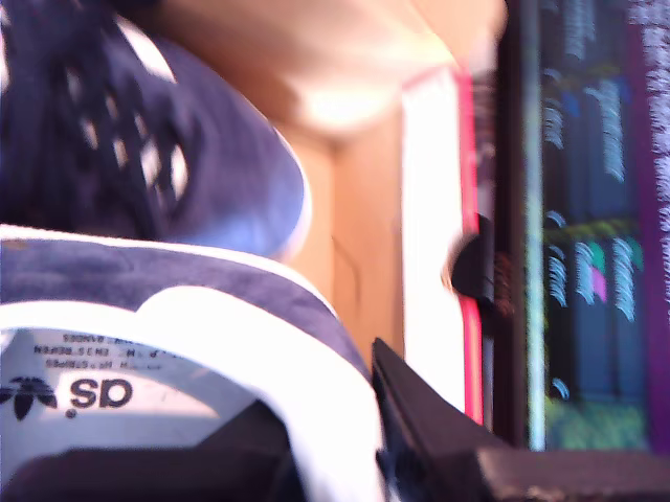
camera range to the point at (592, 212) ... 23.3 cm
closest between the point at (317, 352) and the point at (584, 394) ... The point at (317, 352)
the point at (616, 36) z distance from camera ... 24.5 cm
